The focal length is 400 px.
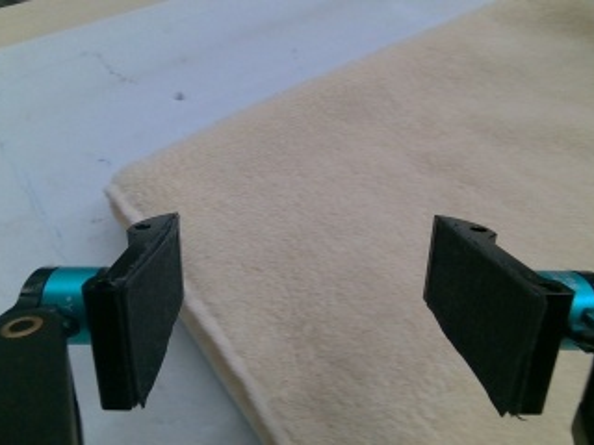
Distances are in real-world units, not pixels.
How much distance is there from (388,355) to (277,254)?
5.6 centimetres

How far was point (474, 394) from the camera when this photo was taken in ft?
0.473

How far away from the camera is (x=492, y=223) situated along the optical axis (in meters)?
0.191

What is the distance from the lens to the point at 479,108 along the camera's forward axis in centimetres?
22.9

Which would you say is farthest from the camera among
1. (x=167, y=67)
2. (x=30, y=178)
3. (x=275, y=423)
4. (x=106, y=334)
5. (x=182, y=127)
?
(x=167, y=67)

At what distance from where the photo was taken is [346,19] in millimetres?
288

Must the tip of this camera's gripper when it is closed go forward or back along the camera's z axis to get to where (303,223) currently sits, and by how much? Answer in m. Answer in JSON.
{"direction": "forward", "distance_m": 0.058}

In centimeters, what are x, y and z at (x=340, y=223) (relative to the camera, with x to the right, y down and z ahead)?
(1.8, 0.0, 17.6)

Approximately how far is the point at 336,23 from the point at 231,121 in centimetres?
14.2

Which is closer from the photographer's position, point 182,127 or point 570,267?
point 570,267

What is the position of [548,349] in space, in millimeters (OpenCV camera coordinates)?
(43, 22, 72)

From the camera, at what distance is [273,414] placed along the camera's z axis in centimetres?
12.9

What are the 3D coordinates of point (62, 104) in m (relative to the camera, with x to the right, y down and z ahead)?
(-0.126, -0.063, 0.206)

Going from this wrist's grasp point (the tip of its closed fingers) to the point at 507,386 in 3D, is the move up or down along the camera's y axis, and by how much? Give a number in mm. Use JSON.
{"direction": "down", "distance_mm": 23}

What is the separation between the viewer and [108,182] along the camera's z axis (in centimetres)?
18.2

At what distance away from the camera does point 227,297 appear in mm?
150

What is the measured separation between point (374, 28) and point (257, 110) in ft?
0.459

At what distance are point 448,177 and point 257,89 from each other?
11.5 centimetres

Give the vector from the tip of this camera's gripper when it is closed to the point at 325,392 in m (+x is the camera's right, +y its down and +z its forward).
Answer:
(0.009, 0.050, 0.024)

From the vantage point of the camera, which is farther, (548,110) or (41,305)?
(548,110)

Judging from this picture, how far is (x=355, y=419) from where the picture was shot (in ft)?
0.440

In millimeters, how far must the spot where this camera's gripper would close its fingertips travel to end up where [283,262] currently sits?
49

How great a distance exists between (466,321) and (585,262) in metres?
0.132

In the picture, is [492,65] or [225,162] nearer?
[225,162]

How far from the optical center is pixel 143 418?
0.433 ft

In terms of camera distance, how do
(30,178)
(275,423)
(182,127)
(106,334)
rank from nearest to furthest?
(106,334), (275,423), (30,178), (182,127)

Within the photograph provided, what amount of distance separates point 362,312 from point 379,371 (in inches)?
0.87
